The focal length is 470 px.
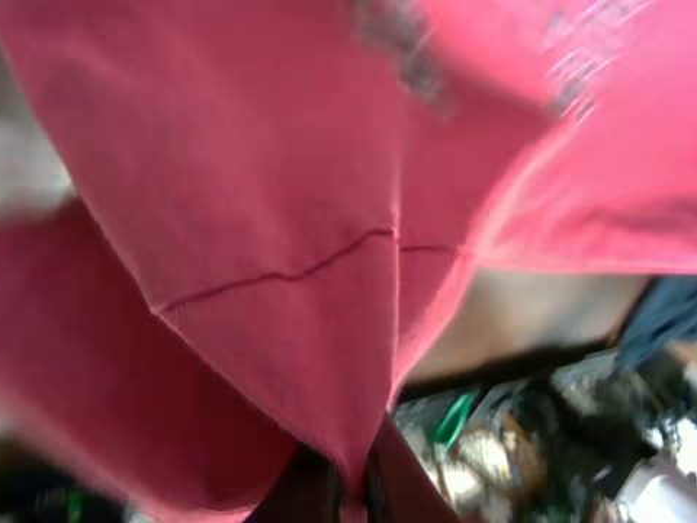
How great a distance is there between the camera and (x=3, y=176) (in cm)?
18.4

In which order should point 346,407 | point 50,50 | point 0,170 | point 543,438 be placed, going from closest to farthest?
point 346,407, point 50,50, point 0,170, point 543,438

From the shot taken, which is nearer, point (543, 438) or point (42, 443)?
point (42, 443)

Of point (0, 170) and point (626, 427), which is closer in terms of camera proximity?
point (0, 170)

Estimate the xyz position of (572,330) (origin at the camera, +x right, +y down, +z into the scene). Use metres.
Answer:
(0.296, 0.091, 0.616)

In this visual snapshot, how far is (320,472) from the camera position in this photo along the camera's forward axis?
65 millimetres

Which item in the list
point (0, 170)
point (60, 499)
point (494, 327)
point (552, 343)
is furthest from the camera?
point (552, 343)

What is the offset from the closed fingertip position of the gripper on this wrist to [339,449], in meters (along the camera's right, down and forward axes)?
(-0.002, -0.004, -0.021)

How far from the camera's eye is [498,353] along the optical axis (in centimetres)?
54.4

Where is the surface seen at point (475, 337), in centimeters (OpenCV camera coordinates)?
(13.1, 7.9, 48.4)

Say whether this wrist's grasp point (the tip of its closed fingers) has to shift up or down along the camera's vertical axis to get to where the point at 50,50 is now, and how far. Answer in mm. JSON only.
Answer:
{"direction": "up", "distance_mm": 101}

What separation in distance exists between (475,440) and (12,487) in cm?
47.3

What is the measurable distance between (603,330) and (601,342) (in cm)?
4.1

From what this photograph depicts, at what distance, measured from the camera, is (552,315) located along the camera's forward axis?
1.794 feet

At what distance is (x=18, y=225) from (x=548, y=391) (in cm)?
55.3

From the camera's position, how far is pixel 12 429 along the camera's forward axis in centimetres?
26.9

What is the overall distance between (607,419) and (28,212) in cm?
55.5

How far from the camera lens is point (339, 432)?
79 millimetres

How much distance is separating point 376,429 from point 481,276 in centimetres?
35.0

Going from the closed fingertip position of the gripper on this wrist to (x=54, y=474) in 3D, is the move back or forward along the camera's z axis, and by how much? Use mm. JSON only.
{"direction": "forward", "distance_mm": 198}

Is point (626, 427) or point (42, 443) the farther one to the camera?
point (626, 427)

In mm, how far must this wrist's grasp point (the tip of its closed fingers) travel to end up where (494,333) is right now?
439

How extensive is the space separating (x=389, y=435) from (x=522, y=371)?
0.548 m

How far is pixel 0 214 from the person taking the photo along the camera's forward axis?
0.632 feet

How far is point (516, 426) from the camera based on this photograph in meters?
0.581

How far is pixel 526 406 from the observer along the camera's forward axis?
0.572 metres

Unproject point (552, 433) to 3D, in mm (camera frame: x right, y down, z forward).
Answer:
(237, 199, 540)
